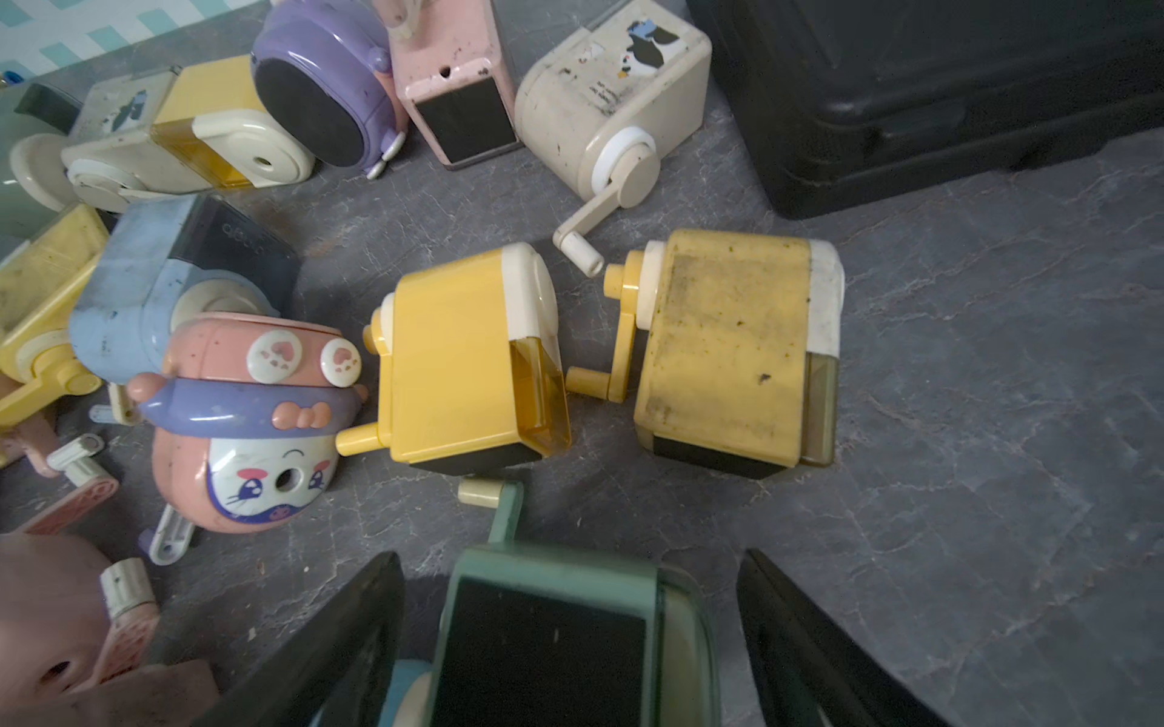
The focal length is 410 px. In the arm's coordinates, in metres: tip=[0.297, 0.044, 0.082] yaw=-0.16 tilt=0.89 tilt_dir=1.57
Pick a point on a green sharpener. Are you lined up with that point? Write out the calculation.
Green sharpener: pixel (567, 630)
Spot straight below the gripper: (576, 588)
Gap right in the picture: about -0.001 m
Gap up in the picture: about -0.007 m
Picture right, in the arm's axes = (cos(yaw), sin(yaw)) = (cos(-0.16), sin(-0.16)) = (0.987, -0.159)
Picture up, in the arm's axes = (-sin(yaw), cos(yaw)) = (0.159, 0.987)
Move = gap right * picture right + gap up * picture up = -0.001 * (0.987, -0.159) + (-0.007) * (0.159, 0.987) = (-0.002, -0.007) m
New position = tip + move = (0.297, 0.044) + (-0.002, -0.007) = (0.295, 0.037) m
Distance to move = sqrt((-0.002)^2 + (-0.007)^2) = 0.007 m
Lined up (within 0.02 m)? 0.007 < 0.02, so yes
